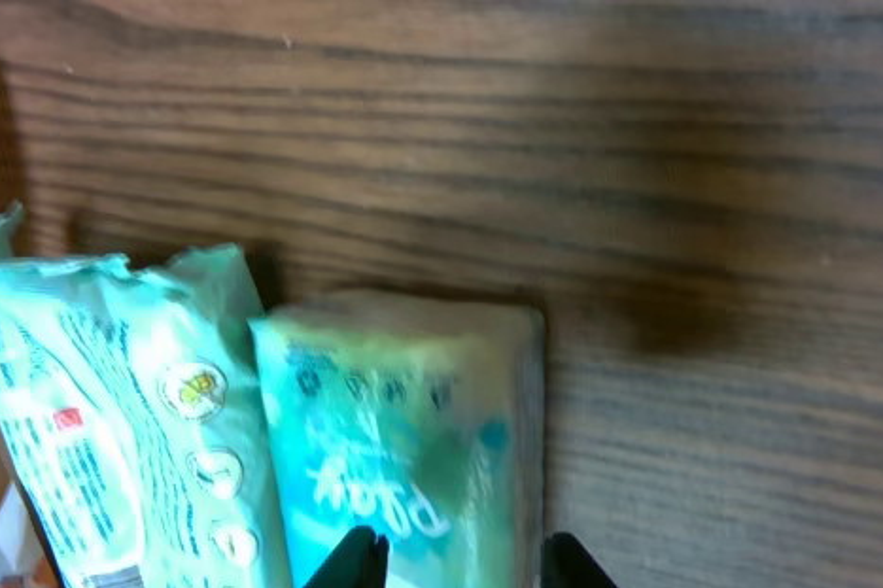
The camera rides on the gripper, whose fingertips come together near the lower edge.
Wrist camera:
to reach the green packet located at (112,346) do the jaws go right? no
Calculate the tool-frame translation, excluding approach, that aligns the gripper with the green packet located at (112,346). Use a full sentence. To center the green packet located at (112,346) on the tool axis, the gripper moves 0.067 m to the left and 0.023 m up.
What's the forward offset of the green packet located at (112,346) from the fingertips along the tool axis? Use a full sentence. The along-axis distance from the fingertips to the green packet located at (112,346) works out to 0.028 m.
